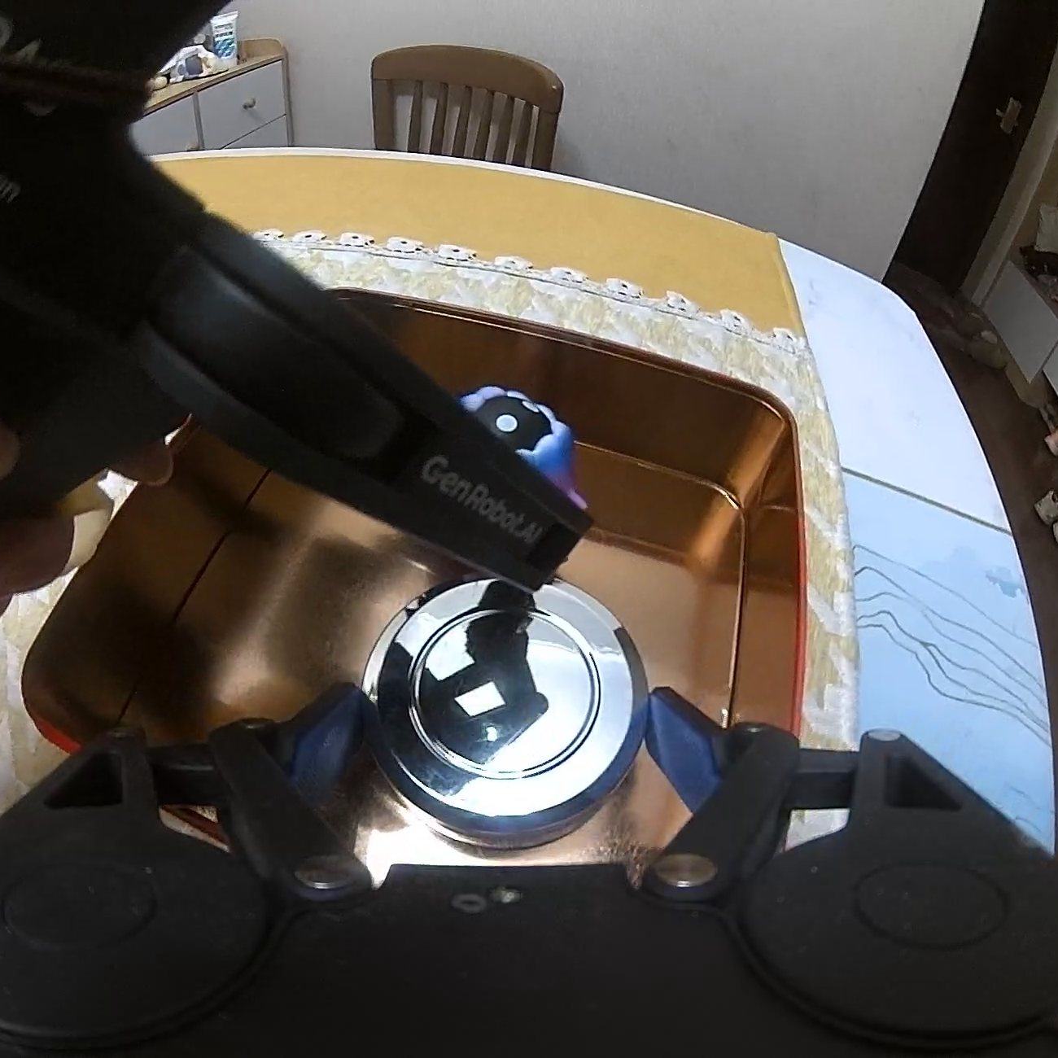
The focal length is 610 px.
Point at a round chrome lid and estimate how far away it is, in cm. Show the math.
Position in the image: (509, 699)
Edge pixels: (372, 713), (644, 713)
Size in the image = 644 − 372 = 272 px
Physical size ≈ 6.1 cm
Distance from the camera = focal length × physical size / size in the image = 610 × 6.1 / 272 = 13.7 cm
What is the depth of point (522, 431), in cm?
17.9
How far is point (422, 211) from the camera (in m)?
0.384
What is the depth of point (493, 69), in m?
0.787
